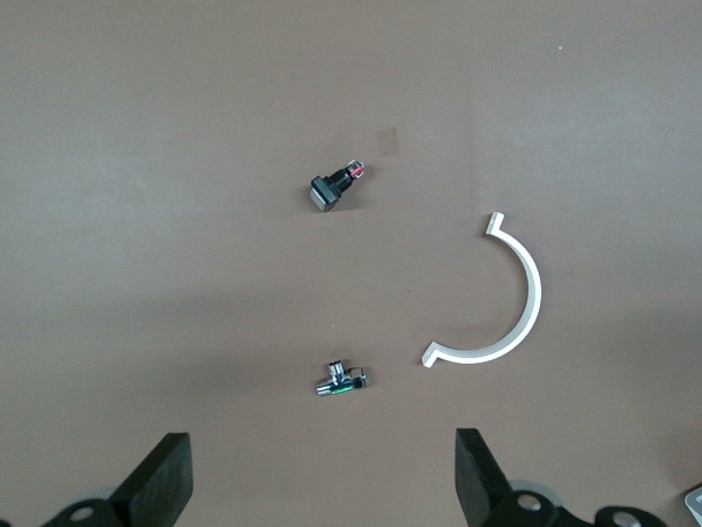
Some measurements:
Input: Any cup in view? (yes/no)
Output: no
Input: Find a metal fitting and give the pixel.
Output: <341, 380>
